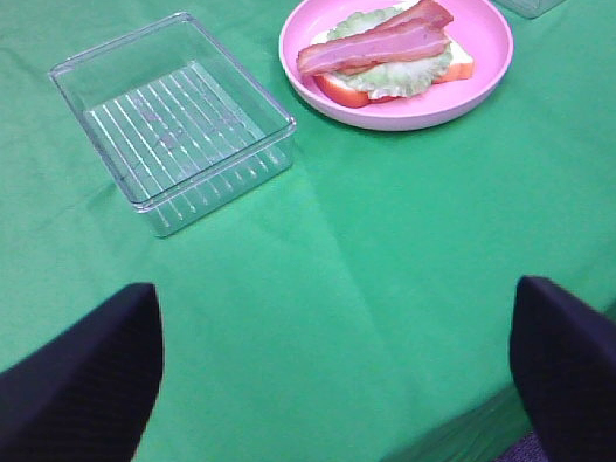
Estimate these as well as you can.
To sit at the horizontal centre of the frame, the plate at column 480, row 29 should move left.
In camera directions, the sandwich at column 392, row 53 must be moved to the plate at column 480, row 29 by 8.9 centimetres right, 3.1 centimetres up and 4.4 centimetres forward.
